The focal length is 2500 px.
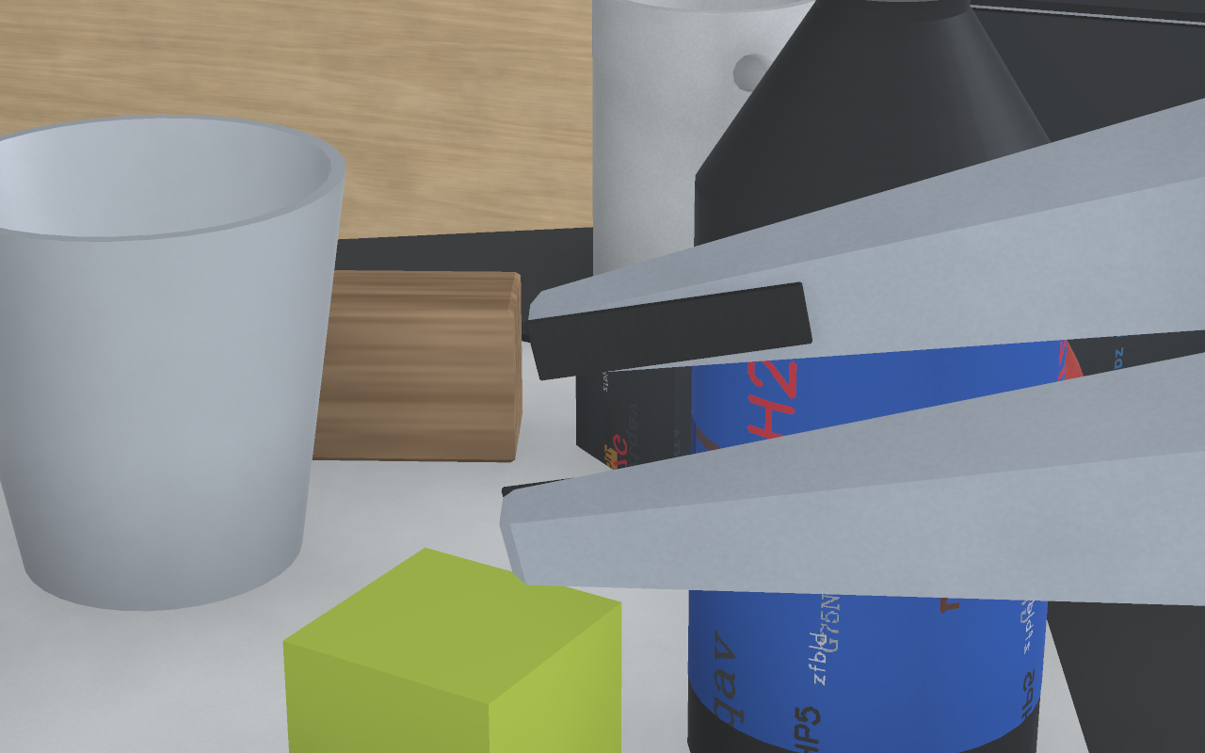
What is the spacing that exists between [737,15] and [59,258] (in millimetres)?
233

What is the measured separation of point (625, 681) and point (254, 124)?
15.4 cm

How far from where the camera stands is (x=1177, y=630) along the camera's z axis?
0.521 metres

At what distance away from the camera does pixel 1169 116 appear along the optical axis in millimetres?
344

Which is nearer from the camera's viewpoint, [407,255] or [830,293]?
[830,293]

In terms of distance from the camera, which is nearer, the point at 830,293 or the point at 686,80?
the point at 830,293

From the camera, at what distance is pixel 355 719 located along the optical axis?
424 millimetres

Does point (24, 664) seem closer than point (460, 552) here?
Yes

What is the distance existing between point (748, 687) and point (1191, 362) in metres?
0.168

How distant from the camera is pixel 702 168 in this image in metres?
0.437

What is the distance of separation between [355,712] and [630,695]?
0.281 feet

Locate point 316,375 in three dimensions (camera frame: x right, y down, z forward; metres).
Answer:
(-0.061, 0.000, 0.534)

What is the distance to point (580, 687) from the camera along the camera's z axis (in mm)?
433

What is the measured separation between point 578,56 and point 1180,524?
275.8 centimetres

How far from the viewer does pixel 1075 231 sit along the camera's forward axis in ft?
1.097

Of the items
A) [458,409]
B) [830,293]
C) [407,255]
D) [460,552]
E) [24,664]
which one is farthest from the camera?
[407,255]

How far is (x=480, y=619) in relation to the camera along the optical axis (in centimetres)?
43.4

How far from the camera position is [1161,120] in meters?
0.344

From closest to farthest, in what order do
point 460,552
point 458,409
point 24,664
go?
1. point 24,664
2. point 460,552
3. point 458,409

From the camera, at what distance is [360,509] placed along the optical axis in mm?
575

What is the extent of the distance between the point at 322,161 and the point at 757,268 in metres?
0.216

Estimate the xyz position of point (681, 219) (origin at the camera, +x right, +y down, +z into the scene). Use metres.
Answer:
(0.021, -0.043, 0.679)

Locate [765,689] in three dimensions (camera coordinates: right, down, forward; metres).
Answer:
(0.029, 0.056, 0.445)
